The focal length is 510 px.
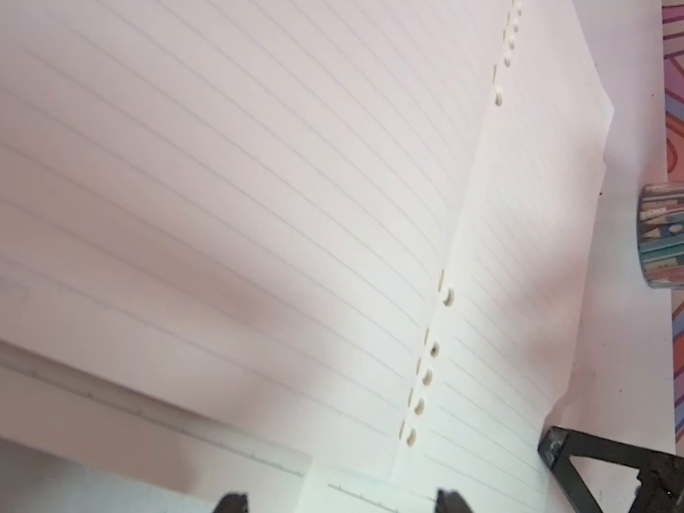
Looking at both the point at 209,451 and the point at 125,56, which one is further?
the point at 209,451

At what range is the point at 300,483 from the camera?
0.15m

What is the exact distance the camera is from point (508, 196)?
223mm

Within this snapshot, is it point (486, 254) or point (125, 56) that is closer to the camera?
point (125, 56)

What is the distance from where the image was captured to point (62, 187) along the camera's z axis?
0.322ft

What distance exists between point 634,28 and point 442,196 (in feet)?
1.14

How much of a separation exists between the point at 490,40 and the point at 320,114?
4.24 inches

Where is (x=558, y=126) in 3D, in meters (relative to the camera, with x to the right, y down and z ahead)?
(0.117, -0.066, 0.272)

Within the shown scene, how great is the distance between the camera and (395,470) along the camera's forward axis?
17.2cm

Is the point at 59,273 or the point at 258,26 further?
the point at 258,26

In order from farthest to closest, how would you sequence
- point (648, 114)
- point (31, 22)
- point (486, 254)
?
point (648, 114) > point (486, 254) > point (31, 22)

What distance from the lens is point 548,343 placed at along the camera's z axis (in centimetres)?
26.6

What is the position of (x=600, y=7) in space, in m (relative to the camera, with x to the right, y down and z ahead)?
(0.181, -0.164, 0.350)

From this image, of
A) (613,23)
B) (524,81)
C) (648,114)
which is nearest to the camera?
(524,81)

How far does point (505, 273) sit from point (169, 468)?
157mm

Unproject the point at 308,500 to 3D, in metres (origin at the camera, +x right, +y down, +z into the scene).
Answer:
(-0.010, 0.066, 0.151)

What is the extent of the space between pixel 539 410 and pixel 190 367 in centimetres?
20.2

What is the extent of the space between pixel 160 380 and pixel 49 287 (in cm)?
3.0

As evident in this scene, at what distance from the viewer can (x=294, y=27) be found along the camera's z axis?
13.2 cm

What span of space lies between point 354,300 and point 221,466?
55 millimetres

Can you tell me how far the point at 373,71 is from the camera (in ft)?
0.50

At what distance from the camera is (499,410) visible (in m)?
0.22

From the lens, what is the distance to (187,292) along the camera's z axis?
11.8cm
